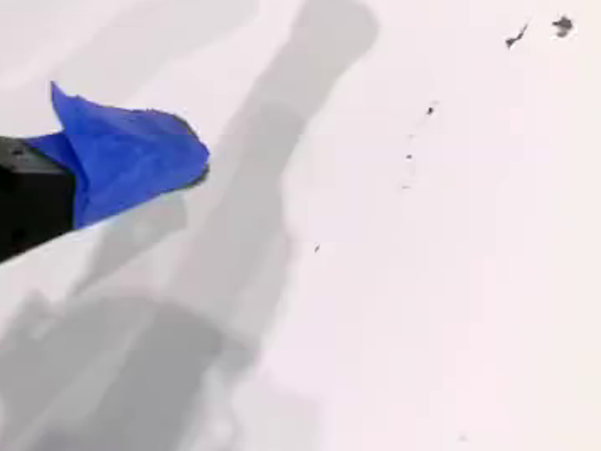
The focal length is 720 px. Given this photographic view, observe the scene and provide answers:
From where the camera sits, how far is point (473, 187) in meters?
0.148

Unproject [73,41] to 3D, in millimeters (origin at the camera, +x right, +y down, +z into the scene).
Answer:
(-61, -55, 189)

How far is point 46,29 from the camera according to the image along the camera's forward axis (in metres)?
0.193

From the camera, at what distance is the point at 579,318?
0.446 feet

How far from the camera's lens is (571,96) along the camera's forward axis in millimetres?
148

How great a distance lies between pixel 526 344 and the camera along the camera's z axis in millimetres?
137

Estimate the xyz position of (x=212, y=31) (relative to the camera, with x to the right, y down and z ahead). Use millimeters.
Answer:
(-22, -54, 177)

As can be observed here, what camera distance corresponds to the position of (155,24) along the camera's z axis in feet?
0.601

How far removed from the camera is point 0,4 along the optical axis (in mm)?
200

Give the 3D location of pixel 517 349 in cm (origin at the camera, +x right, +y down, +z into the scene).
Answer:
(3.9, 2.4, 13.7)

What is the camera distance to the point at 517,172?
0.147 m

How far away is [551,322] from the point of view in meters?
0.137
